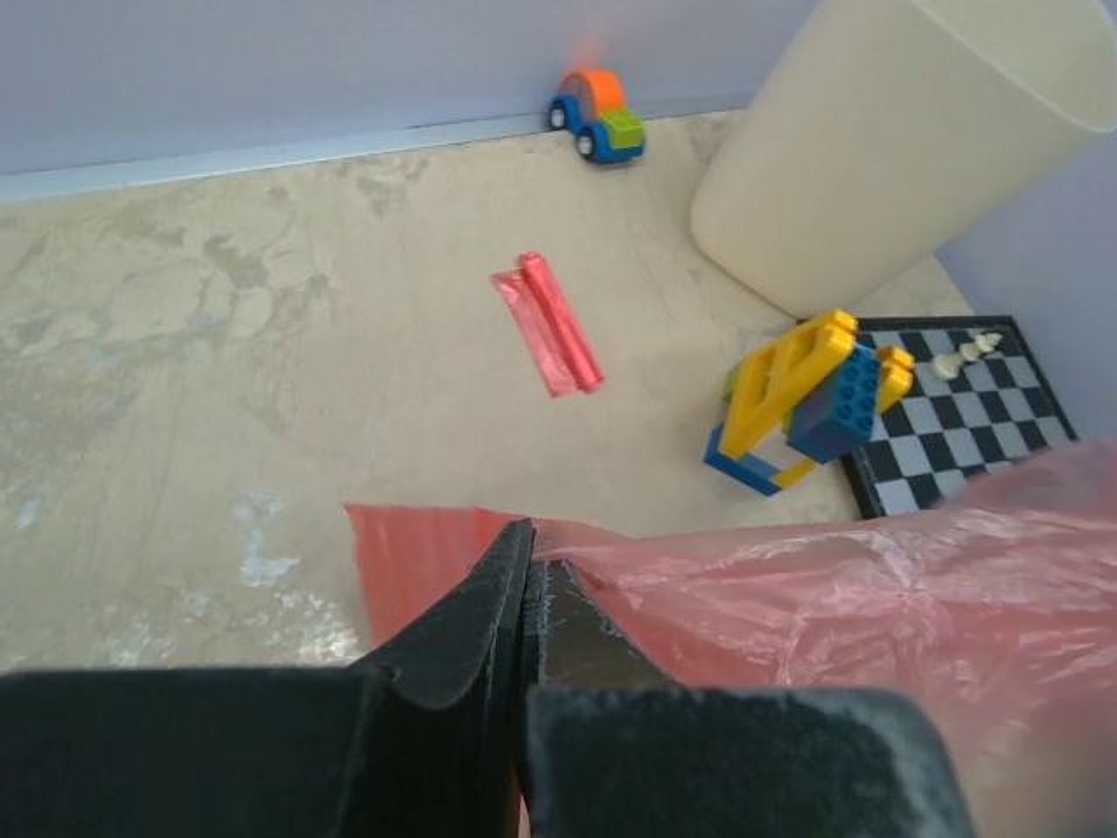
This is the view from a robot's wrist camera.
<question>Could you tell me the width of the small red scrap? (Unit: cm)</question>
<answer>4.2cm.</answer>
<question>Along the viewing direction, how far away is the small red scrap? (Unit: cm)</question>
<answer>54.7cm.</answer>
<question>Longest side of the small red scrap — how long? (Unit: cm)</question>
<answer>11.1cm.</answer>
